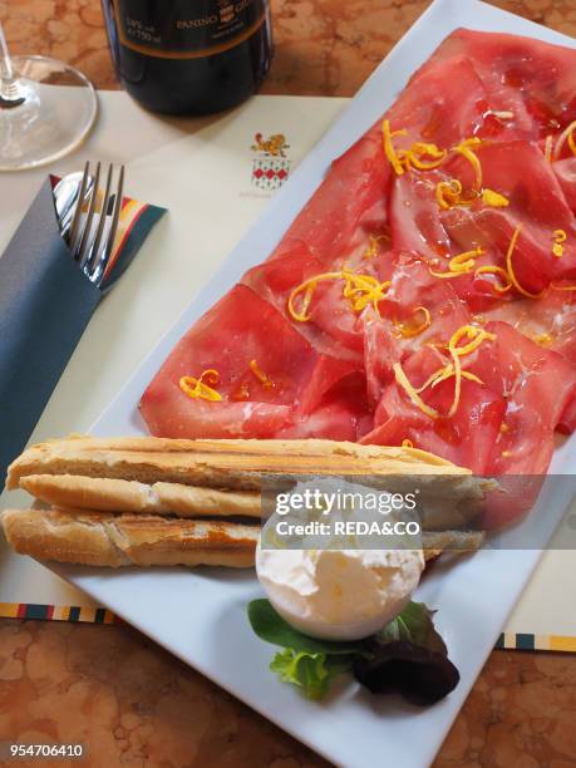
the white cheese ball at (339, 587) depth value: 61.8 cm
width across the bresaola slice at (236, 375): 7.8 cm
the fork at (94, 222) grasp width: 2.1 cm
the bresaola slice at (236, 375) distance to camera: 72.8 cm
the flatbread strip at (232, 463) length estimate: 18.1 cm
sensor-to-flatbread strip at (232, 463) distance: 66.9 cm
